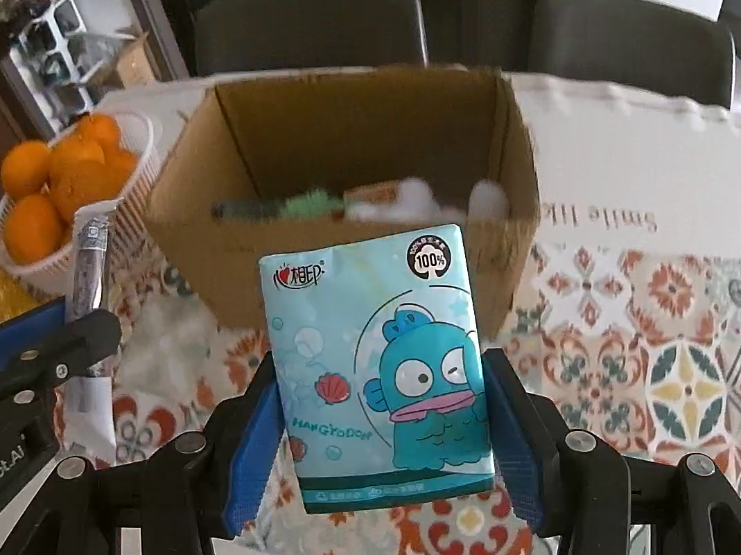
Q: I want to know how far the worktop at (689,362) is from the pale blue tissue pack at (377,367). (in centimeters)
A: Straight line: 34.0 centimeters.
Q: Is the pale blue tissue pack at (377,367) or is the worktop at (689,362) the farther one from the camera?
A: The worktop is farther.
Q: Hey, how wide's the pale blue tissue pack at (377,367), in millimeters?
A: 49 millimeters or so.
